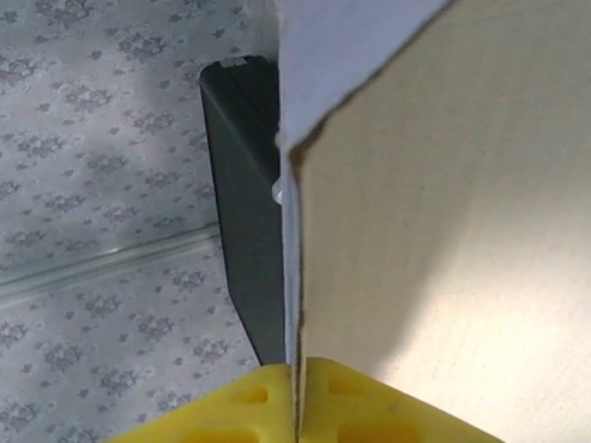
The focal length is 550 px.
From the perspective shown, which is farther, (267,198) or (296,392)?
(267,198)

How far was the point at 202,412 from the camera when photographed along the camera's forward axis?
76 mm

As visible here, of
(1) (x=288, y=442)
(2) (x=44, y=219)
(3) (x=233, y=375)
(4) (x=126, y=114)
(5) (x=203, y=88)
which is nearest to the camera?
(1) (x=288, y=442)

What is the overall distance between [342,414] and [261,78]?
402 mm

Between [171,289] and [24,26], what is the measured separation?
0.453m

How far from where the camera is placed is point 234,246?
20.94 inches

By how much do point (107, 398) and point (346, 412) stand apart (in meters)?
0.749

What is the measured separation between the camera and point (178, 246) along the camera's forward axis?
0.868 metres

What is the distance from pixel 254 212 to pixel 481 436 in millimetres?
347

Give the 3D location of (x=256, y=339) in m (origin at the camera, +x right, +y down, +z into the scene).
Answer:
(-0.039, 0.117, 0.559)

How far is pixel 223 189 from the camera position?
0.508 m

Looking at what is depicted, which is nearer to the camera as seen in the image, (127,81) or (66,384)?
(127,81)

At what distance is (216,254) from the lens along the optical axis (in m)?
0.877

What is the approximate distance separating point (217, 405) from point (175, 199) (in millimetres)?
747

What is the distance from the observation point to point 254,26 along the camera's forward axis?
0.506 meters

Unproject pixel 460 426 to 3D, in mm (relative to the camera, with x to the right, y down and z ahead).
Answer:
(21, 26, 71)

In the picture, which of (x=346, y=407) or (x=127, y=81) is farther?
(x=127, y=81)

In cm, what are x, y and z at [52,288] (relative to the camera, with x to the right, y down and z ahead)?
(-36.0, 9.9, 81.9)

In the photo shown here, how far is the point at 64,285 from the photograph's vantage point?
823 millimetres

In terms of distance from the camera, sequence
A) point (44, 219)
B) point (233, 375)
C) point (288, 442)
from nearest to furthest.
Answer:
point (288, 442) < point (44, 219) < point (233, 375)

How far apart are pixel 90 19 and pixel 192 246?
1.426ft

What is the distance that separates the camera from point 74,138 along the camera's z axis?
63.0 centimetres

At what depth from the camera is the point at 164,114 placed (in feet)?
2.138
